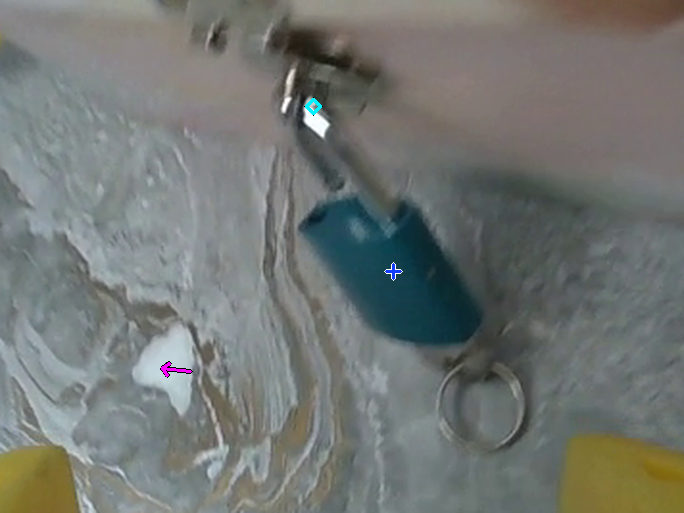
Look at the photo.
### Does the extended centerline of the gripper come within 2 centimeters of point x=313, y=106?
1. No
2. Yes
1

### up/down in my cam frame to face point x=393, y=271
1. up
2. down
1

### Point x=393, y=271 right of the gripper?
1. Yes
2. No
1

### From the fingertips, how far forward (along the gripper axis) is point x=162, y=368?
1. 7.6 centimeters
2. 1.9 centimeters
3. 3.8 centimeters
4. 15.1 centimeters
1

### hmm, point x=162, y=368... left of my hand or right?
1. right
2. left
2

